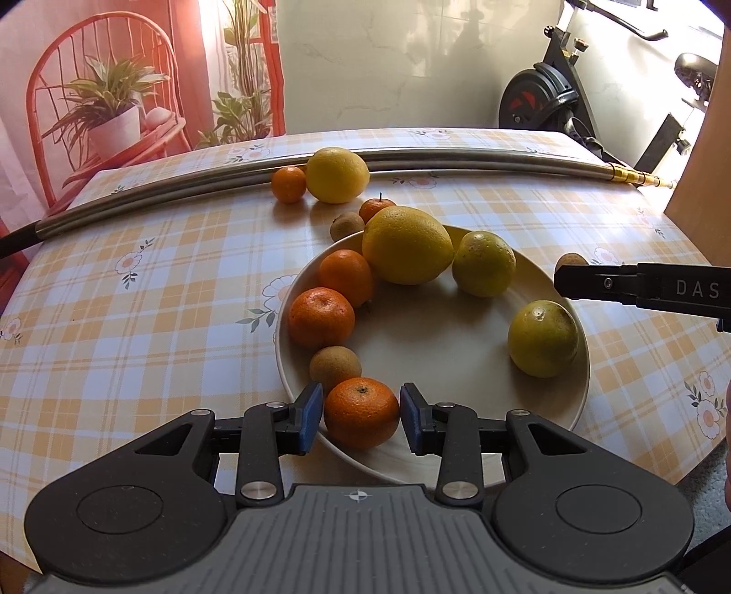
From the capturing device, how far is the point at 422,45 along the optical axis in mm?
1089

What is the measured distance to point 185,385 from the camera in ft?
0.65

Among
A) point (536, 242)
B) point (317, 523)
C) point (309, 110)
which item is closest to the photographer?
point (317, 523)

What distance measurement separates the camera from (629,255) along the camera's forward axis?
288 mm

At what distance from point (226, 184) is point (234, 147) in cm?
15.1

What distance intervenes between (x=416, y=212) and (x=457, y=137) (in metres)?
0.33

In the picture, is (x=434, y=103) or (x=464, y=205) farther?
(x=434, y=103)

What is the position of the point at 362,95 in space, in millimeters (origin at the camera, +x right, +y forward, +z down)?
(15, 1224, -888)

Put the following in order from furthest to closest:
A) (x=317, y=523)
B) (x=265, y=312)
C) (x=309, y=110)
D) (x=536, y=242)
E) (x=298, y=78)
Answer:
(x=309, y=110) → (x=298, y=78) → (x=536, y=242) → (x=265, y=312) → (x=317, y=523)

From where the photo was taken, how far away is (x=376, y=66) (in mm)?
1136

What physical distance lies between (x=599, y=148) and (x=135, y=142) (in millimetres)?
1163

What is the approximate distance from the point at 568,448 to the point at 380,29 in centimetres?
148.1

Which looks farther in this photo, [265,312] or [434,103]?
[434,103]

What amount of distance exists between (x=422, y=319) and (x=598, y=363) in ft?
0.46

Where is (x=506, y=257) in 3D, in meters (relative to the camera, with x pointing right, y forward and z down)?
(0.099, 0.215, -0.035)

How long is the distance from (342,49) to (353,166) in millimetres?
1172

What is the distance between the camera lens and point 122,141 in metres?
0.54

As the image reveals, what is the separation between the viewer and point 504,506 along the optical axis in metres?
0.05

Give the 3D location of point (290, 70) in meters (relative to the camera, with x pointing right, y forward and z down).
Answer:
(-0.267, 1.075, -0.928)

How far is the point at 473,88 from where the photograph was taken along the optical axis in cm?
125.5

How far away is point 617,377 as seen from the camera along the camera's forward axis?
0.640 feet

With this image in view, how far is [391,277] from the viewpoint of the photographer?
0.23m
